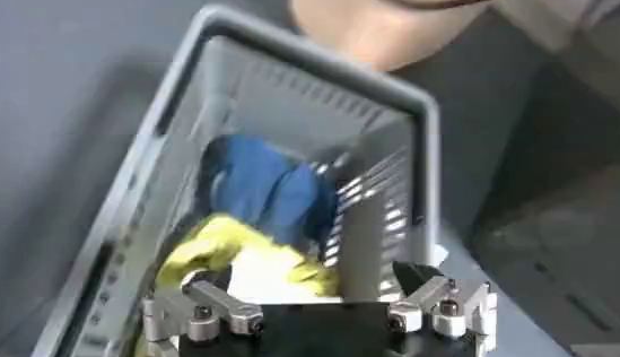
Work out how far the grey laundry basket located at [278, 50] is from the camera's viewpoint. Answer in mm. Return JSON.
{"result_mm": 439}
Roughly how much farther back than the spot at [268, 53] is the spot at [66, 80], in mm? Return JSON.
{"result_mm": 145}
Checking: how far is the spot at [2, 84] from my camera right now, in mm? Return JSON.
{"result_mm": 551}
